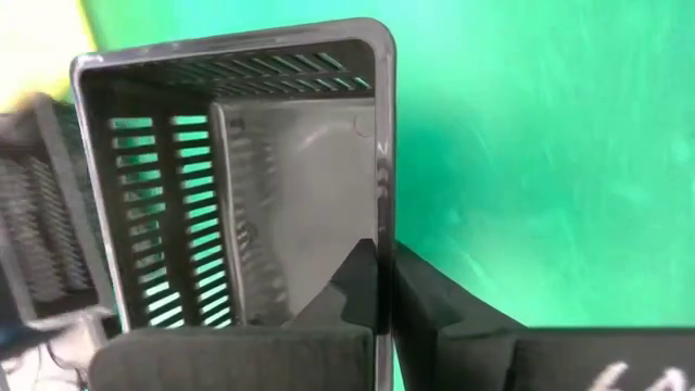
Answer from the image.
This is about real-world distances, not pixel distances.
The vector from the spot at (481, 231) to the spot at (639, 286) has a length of 6.7 centimeters.
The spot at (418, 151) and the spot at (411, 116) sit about 1.8 centimeters from each other.
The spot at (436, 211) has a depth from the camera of 18.2 centimeters.
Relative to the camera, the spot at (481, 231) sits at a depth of 17.3 centimeters.
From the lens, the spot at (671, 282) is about 14.5 centimeters away.
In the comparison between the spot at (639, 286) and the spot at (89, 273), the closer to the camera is the spot at (639, 286).
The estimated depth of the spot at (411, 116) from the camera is 18.1 centimeters.
